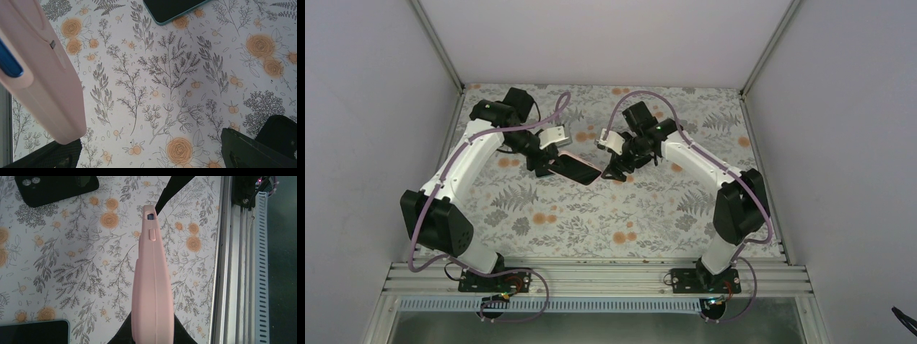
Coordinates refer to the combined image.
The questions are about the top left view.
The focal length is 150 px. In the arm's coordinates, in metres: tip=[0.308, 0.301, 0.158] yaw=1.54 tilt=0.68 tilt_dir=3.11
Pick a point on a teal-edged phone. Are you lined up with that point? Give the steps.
Teal-edged phone: at (171, 9)
Going straight down, the gripper lands at: (153, 129)
Error right in the image ≈ 0.036 m
Error up in the image ≈ 0.209 m
Image right, in the arm's axes = (cos(yaw), sin(yaw)) = (cos(1.54), sin(1.54)) = (0.031, 1.000)
Image up, in the arm's axes = (-sin(yaw), cos(yaw)) = (-1.000, 0.031)
Move = error right · image right + error up · image up = 0.036 · (0.031, 1.000) + 0.209 · (-1.000, 0.031) = (-0.208, 0.042) m
Goal = tip + move = (0.308, 0.301) + (-0.208, 0.042) = (0.100, 0.343) m
Length of the move = √((-0.208)² + 0.042²) = 0.212 m
Lined up (within 0.02 m)? 0.212 ≥ 0.02, so no
